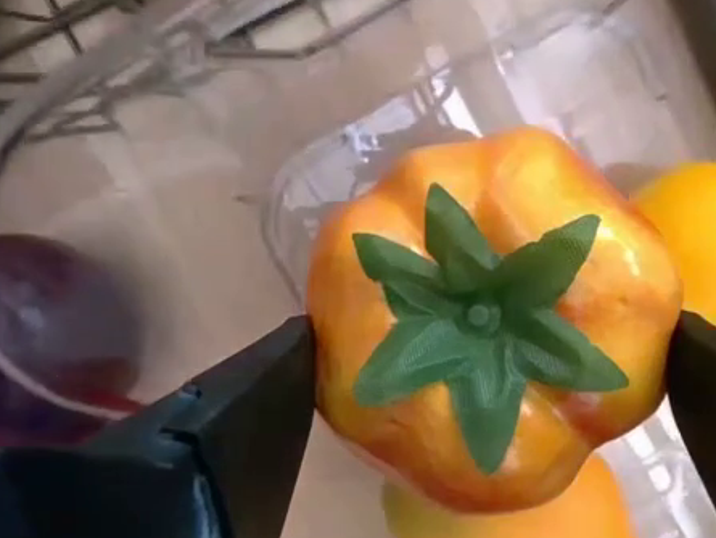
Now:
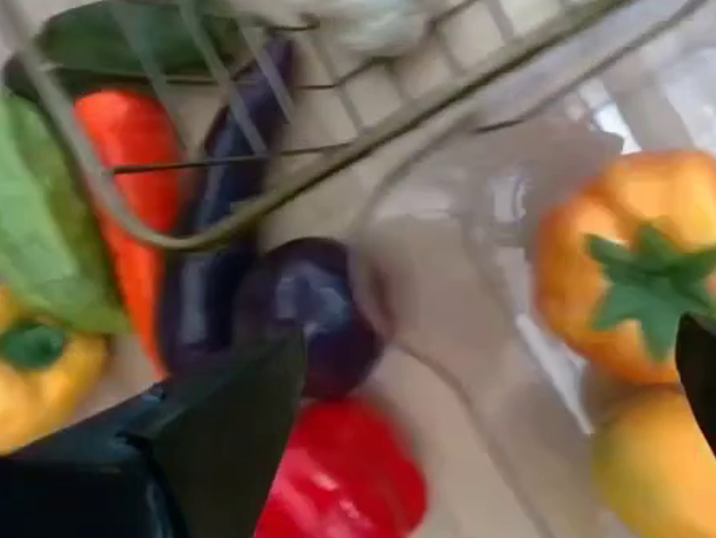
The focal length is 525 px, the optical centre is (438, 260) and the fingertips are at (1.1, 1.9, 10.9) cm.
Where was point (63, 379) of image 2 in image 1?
out of view
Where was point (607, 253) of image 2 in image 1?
[395, 264]
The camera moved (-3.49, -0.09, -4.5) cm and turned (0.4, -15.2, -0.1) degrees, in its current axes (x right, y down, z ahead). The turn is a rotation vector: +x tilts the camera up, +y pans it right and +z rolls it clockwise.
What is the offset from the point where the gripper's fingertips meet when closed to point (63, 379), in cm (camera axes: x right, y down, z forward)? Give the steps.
Match in image 1: out of view, so can't triangulate
Depth ~ 24.4 cm
Right of the camera ~ -17.7 cm
Down from the camera ~ 5.6 cm
From the fingertips = (right, down, depth) - fingertips = (-17.7, 5.6, 24.4) - (1.1, 1.9, 10.9) = (-18.8, 3.7, 13.5) cm
Between the fingers? no
